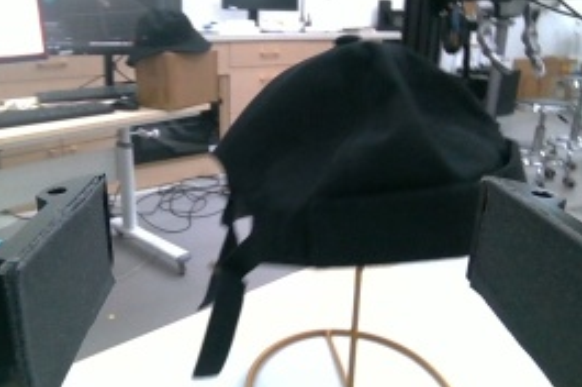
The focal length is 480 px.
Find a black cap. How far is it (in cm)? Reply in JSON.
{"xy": [163, 34], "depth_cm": 150.5}
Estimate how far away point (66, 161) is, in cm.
179.5
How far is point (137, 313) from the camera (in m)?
1.549
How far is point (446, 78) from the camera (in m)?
0.277
